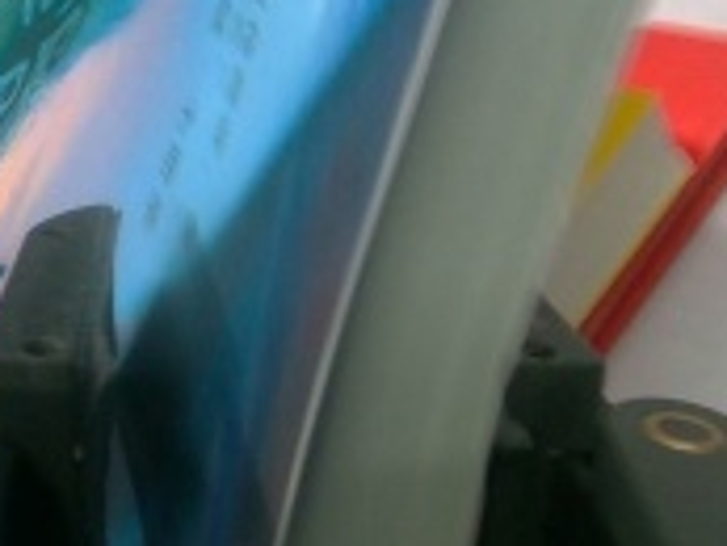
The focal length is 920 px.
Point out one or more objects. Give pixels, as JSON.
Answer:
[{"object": "pages", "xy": [283, 430]}]

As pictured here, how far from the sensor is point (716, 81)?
0.158 m

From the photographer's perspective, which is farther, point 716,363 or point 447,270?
point 716,363

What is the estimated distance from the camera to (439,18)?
0.264 ft

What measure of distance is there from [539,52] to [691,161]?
0.074 meters

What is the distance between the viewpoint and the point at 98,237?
9.5cm

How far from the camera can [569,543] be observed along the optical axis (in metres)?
0.078

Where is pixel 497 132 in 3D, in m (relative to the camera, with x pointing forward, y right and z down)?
(0.074, 0.010, -0.011)

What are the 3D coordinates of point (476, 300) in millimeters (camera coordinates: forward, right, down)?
(76, 8, 2)

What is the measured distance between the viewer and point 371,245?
2.89 inches

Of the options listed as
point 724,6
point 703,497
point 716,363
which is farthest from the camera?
point 724,6

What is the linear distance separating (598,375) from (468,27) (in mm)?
31

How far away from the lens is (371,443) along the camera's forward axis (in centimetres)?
7.6

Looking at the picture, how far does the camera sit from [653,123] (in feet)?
0.460

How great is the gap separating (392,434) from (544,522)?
15 mm

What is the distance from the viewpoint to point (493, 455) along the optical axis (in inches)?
3.12

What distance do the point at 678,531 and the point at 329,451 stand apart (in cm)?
2.5

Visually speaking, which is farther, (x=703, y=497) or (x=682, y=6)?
(x=682, y=6)
